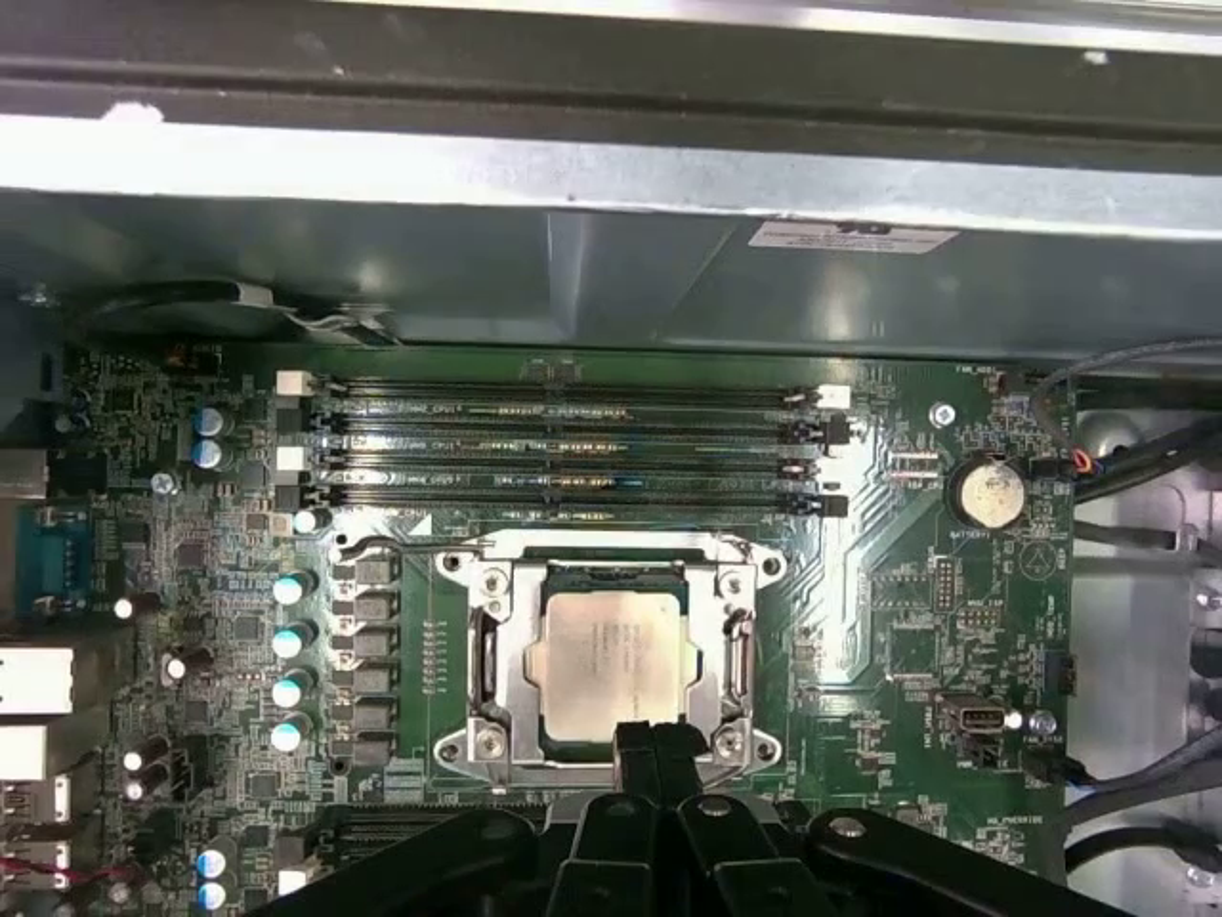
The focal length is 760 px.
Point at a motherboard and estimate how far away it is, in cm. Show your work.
Position in the image: (340, 597)
Edges: (533, 351), (537, 817)
Size in pixels = √((537 - 533)² + (817 - 351)²) = 466 px
Real size ≈ 13.2 cm
Distance from the camera = focal length · real size / size in pixels = 760 · 13.2 / 466 = 21.5 cm
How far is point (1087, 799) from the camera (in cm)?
21.1
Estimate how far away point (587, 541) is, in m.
0.221
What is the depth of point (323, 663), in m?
0.218
